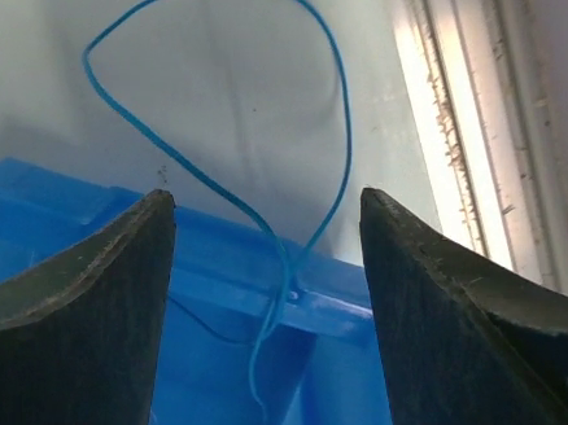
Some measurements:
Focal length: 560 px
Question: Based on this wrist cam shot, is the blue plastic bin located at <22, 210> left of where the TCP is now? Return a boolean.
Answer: true

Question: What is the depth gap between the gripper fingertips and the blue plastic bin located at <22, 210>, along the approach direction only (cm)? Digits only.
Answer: 1.3

